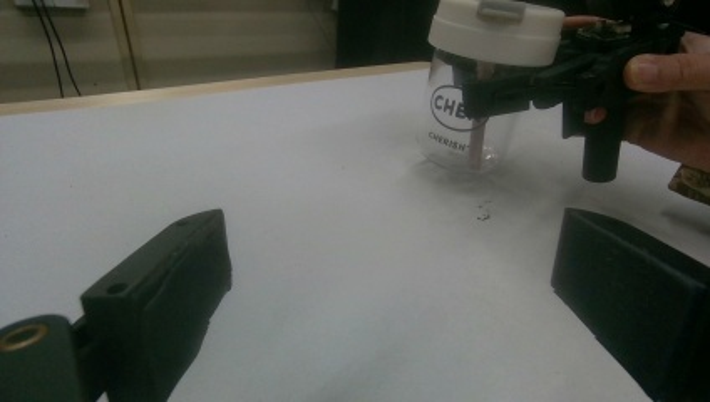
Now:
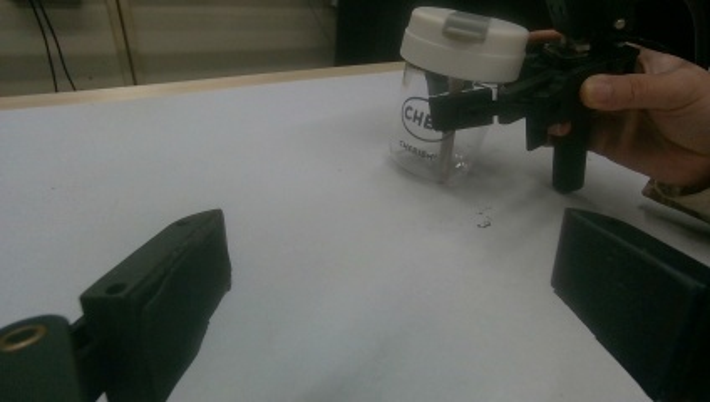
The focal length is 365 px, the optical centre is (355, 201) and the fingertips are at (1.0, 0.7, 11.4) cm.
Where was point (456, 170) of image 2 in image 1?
[486, 161]
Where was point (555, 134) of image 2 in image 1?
[588, 122]
